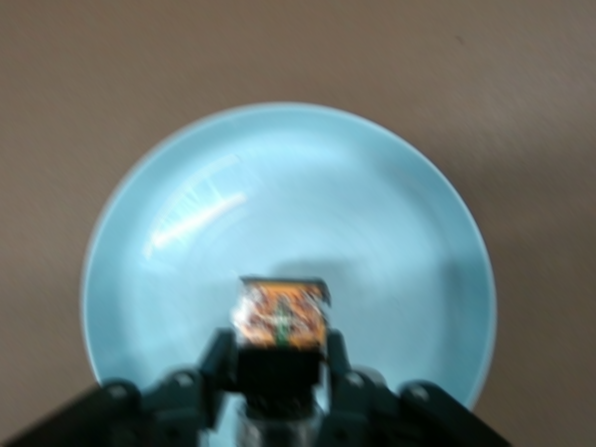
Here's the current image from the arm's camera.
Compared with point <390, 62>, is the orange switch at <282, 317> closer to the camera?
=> yes
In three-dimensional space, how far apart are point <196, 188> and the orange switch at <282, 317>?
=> Approximately 2.9 in.
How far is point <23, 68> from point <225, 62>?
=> 4.0 in
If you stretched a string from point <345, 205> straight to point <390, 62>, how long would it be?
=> They're about 2.9 in apart.
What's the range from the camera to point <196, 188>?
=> Somewhere near 6.7 in.
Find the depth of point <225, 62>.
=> Roughly 6.9 in from the viewpoint.
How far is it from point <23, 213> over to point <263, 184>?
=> Close to 4.9 in.
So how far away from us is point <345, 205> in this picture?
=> Somewhere near 6.7 in.
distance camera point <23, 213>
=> It's about 7.2 in away.
